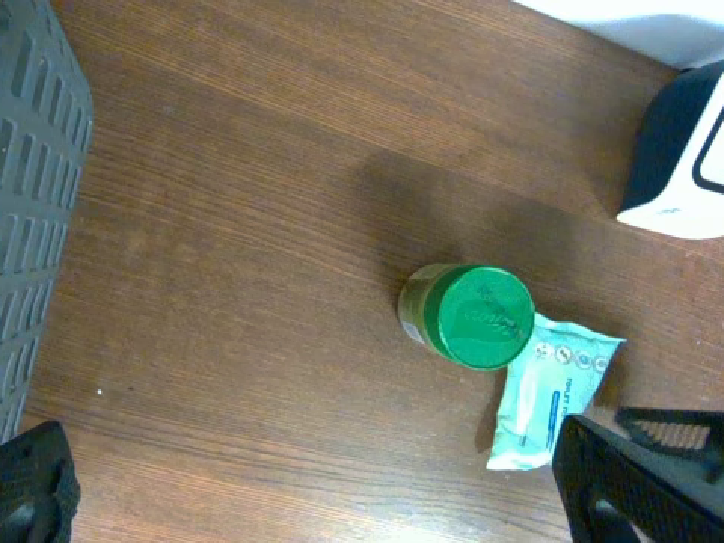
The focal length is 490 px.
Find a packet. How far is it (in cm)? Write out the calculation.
Location: (554, 374)
Endpoints: (503, 468), (580, 326)
Size in pixels = √((580 - 503)² + (468 - 326)²) = 162 px
True size ≈ 13.1 cm
Distance from the camera = focal length × true size / size in pixels = 490 × 13.1 / 162 = 39.6 cm
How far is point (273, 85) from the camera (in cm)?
37.1
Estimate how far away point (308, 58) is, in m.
0.37
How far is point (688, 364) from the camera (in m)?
0.43
